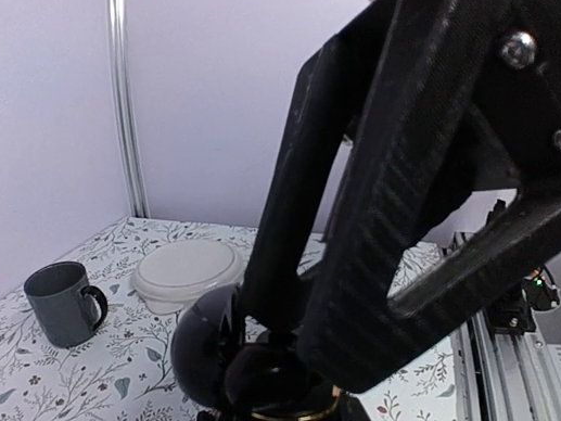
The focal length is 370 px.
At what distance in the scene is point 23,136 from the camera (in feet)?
1.83

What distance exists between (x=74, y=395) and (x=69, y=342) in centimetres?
9.1

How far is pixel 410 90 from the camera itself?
4.9cm

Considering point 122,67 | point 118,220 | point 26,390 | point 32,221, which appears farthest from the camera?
point 118,220

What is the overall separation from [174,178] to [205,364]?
81.2 centimetres

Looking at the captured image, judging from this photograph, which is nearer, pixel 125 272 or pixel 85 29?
pixel 125 272

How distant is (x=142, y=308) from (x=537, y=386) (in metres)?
0.52

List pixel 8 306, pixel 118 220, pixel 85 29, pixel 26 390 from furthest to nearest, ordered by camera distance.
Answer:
pixel 118 220
pixel 85 29
pixel 8 306
pixel 26 390

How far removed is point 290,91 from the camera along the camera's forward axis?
687 mm

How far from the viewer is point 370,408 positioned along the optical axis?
0.32 meters

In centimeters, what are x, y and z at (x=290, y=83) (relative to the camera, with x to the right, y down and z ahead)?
(1.8, -24.4, 68.2)

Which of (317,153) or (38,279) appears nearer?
(317,153)

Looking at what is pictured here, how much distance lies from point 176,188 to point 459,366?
2.299ft

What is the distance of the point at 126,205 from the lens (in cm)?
86.4

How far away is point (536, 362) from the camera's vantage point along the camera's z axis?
336 mm

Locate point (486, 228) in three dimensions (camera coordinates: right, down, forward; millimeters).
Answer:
(42, 3, 67)

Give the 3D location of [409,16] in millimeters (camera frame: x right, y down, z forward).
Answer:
(22, -33, 55)

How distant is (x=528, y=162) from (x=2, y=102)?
2.348ft

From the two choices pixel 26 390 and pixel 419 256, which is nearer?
pixel 26 390

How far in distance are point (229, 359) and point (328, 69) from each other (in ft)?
0.25

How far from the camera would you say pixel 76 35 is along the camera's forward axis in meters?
0.64

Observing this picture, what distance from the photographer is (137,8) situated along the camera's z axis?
2.344 feet

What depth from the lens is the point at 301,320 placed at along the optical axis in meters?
0.09
